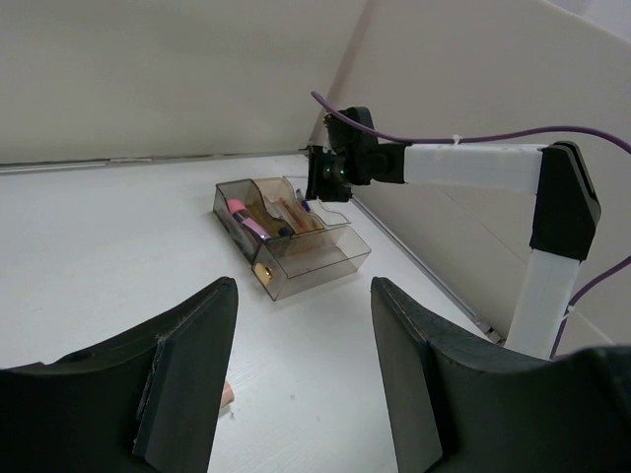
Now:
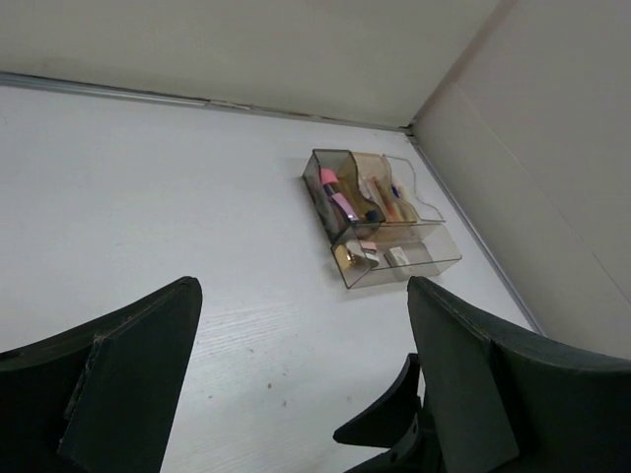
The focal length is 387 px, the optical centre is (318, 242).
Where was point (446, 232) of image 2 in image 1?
[353, 231]
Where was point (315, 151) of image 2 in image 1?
[218, 185]
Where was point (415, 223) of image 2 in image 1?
[323, 229]
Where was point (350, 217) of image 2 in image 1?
[262, 237]
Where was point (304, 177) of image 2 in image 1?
[214, 211]
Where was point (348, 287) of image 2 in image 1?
[274, 299]
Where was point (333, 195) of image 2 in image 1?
[243, 221]
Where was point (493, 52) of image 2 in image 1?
[360, 72]
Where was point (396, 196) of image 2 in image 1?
[304, 210]
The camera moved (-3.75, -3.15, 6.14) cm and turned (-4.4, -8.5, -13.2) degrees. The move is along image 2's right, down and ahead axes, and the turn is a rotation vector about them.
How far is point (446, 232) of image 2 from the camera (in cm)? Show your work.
In image 1: (353, 231)
Lens distortion: small
Corrected for the turn = (353, 231) rotated by (4.4, 8.5, 13.2) degrees = (417, 216)
Parallax in x = 417 − 446 = -29 px
Pixels from centre = 417 − 318 = 99 px
Depth = (focal length × move right − pixels from centre × move ahead) / parallax = (387 × (-3.75) − 99 × 6.14) / (-29) = (-1451.25 − 607.86) / (-29) = -2059.11 / (-29) = 71.0 cm
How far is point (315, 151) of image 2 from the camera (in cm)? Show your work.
In image 1: (218, 185)
Lens distortion: small
Corrected for the turn = (218, 185) rotated by (4.4, 8.5, 13.2) degrees = (295, 141)
Parallax in x = 295 − 315 = -20 px
Pixels from centre = 295 − 318 = -23 px
Depth = (focal length × move right − pixels from centre × move ahead) / parallax = (387 × (-3.75) − (-23) × 6.14) / (-20) = (-1451.25 − (-141.22)) / (-20) = -1310.03 / (-20) = 65.5 cm
